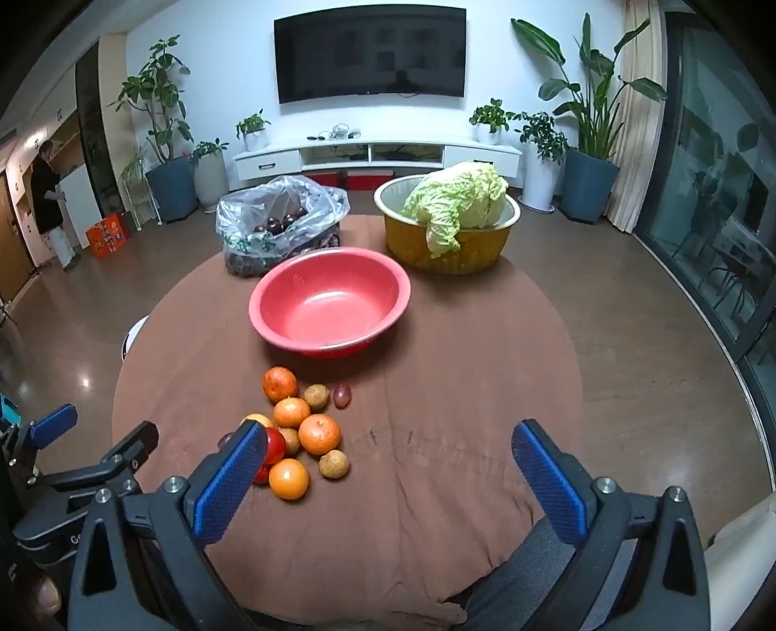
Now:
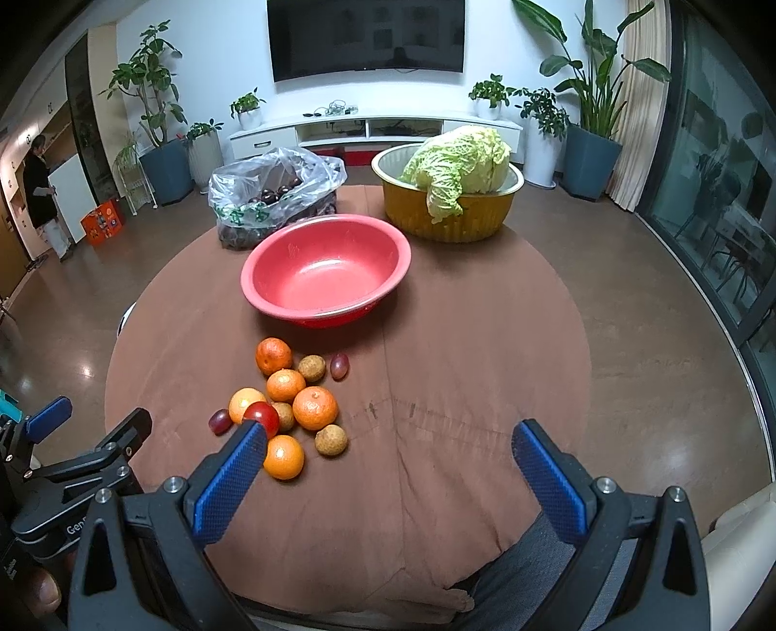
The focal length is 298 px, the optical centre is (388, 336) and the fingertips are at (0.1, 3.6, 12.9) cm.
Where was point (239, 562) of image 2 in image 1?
[245, 575]
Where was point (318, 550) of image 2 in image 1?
[320, 565]
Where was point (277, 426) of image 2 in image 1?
[284, 450]
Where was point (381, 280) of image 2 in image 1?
[382, 314]
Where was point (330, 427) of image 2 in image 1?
[333, 452]
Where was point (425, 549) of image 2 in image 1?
[421, 565]
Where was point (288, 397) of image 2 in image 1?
[294, 424]
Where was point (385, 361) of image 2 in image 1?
[385, 391]
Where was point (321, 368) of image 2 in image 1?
[325, 396]
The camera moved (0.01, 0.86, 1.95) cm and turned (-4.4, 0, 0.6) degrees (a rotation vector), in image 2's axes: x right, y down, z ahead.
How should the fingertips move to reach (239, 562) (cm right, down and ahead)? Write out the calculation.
Same point in image 1: (245, 575)
Lens distortion: too large to triangulate
Depth by eye ≈ 16.8 cm
Right of the camera ≈ -12.2 cm
Down from the camera ≈ 18.5 cm
Offset = (right, down, depth) - fingertips = (-12.2, 18.5, 16.8) - (0.1, 3.6, 12.9) = (-12.3, 14.9, 3.9) cm
If I closed now, would that point be between the fingertips? no
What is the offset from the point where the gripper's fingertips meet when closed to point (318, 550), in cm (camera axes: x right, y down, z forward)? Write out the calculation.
Same point in image 1: (320, 565)
Lens distortion: too large to triangulate
Depth by eye ≈ 18.3 cm
Right of the camera ≈ -5.5 cm
Down from the camera ≈ 16.6 cm
Offset = (right, down, depth) - fingertips = (-5.5, 16.6, 18.3) - (0.1, 3.6, 12.9) = (-5.6, 13.0, 5.4) cm
If I closed now, would that point be between the fingertips? no
